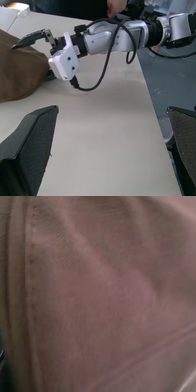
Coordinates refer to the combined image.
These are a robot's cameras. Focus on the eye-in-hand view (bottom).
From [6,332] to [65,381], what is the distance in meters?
0.02

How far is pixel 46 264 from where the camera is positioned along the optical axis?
0.233 feet

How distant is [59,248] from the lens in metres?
0.07

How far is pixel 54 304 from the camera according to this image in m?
0.07

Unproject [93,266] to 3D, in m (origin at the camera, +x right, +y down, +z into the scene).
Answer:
(-0.002, -0.009, 0.084)

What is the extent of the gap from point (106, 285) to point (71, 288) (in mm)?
16

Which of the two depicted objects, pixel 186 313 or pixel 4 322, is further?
pixel 186 313

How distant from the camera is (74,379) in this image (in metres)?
0.07

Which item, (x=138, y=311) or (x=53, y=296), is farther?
(x=138, y=311)

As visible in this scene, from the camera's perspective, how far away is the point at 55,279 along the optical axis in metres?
0.07

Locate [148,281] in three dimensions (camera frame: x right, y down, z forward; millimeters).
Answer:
(20, -5, 106)

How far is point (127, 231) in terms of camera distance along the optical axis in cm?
10.0

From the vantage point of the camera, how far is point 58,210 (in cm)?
7.9

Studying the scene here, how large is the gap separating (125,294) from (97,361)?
1.09 inches

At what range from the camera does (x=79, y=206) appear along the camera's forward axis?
87 millimetres

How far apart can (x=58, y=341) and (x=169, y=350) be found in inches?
2.29

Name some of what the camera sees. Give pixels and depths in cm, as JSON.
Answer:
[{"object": "cap", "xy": [119, 281], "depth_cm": 9.3}]
